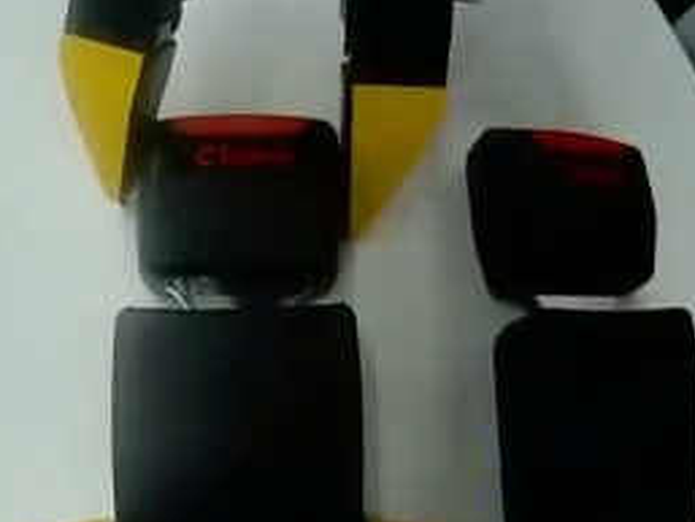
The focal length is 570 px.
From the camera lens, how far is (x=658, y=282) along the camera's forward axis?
0.546ft

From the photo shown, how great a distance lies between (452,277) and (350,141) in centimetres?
4.9

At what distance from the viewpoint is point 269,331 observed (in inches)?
4.34

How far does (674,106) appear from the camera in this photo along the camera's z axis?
0.203 meters

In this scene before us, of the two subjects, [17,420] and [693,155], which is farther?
[693,155]

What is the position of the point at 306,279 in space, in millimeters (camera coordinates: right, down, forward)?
(-9, 4, 134)

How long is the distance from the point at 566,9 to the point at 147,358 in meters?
0.215

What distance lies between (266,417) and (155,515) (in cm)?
2.8

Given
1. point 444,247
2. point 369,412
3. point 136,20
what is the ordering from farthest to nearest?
point 444,247 > point 369,412 > point 136,20

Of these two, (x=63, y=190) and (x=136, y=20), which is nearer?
(x=136, y=20)

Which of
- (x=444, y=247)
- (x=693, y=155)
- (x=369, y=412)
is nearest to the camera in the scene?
(x=369, y=412)

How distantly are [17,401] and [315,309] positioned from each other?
0.079 m

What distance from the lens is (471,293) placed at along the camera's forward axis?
0.506ft

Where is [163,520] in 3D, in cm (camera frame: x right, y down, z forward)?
(-3.1, 4.7, 9.2)

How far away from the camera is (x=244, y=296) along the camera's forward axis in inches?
5.21

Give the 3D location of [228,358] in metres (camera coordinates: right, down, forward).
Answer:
(-0.022, 0.019, 0.106)

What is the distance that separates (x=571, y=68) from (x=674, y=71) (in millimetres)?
62

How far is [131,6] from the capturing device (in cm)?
11.2

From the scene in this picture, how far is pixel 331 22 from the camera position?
0.189 m

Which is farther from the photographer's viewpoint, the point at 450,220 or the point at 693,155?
the point at 693,155

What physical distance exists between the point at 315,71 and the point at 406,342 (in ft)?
0.299

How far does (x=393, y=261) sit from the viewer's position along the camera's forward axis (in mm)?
154

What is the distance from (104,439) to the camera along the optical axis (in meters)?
0.123
